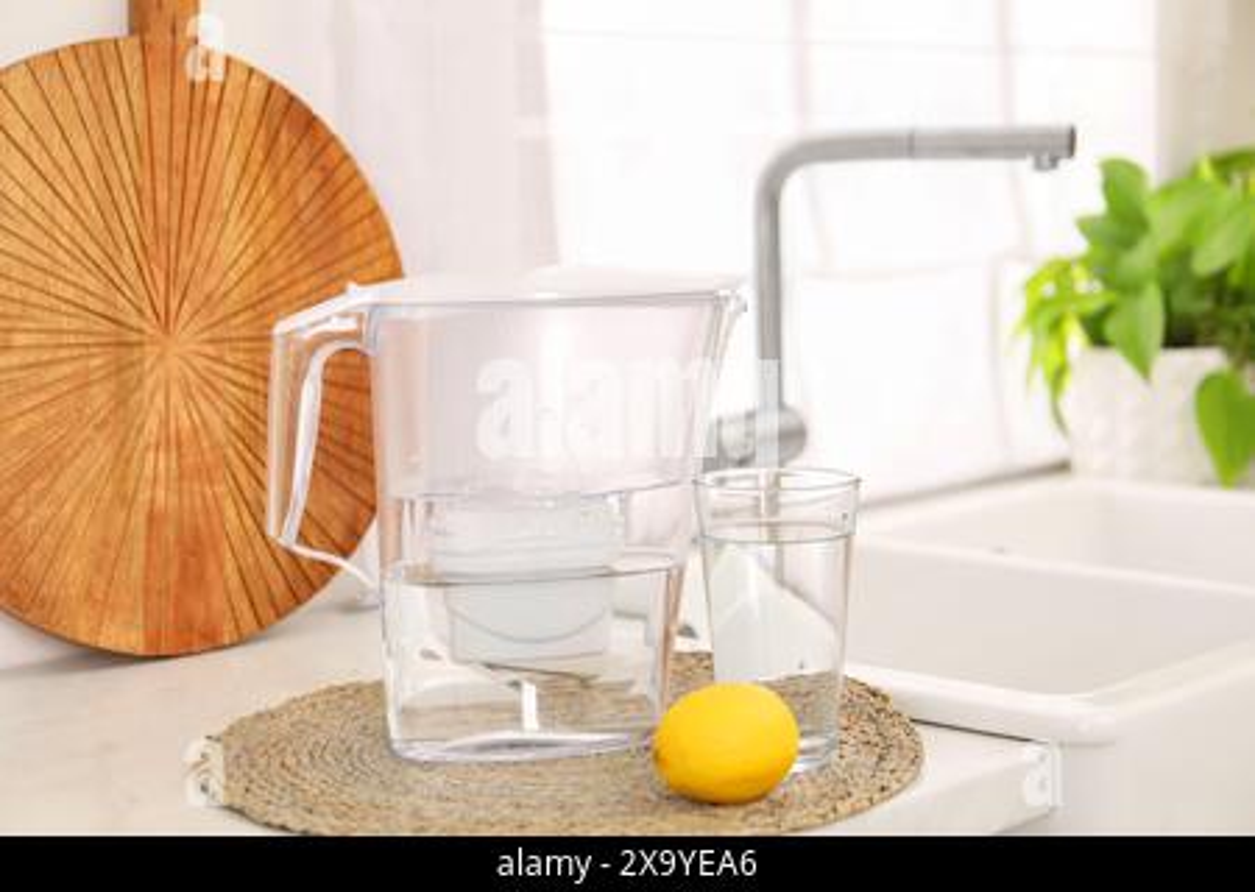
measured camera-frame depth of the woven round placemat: 4.8 ft.
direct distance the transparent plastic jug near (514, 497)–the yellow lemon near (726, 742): 0.6 ft.
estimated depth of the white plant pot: 8.0 ft.
